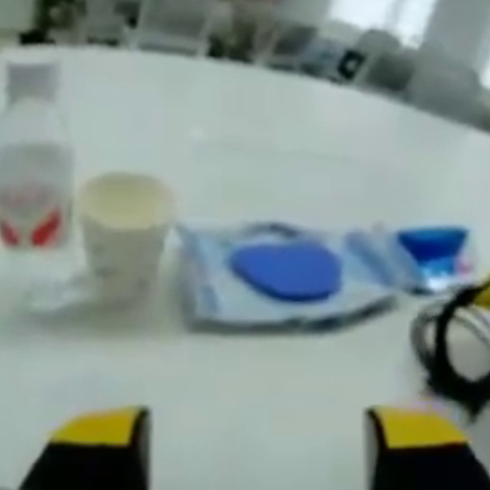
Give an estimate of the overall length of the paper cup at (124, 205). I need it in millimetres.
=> It's 92 millimetres long.
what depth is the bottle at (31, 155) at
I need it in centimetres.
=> The bottle at (31, 155) sits about 17.6 centimetres away.
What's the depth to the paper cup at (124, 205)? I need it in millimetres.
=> About 248 millimetres from the camera.
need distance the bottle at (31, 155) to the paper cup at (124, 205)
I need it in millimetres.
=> 81 millimetres or so.
